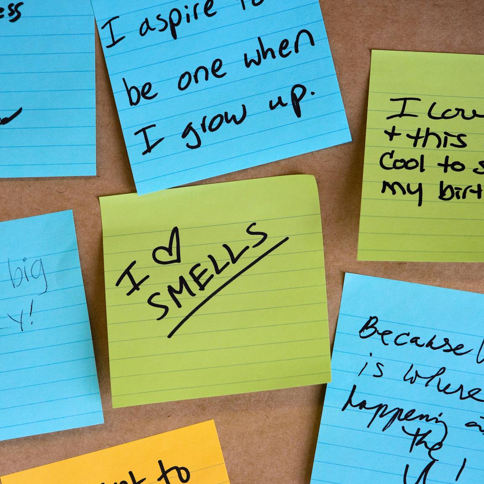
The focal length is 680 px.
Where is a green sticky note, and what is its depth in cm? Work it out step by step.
Position in the image: (214, 290)
Endpoints: (111, 351), (320, 228)
Apparent size = √((320 − 111)² + (351 − 228)²) = 243 px
Physical size ≈ 10.7 cm
Depth = focal length × physical size ÷ apparent size = 680 × 10.7 ÷ 243 = 29.9 cm
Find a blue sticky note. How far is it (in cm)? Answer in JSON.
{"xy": [436, 386], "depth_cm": 31.3}
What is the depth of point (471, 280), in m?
0.310
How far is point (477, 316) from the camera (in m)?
0.311
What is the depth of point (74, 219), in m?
0.299
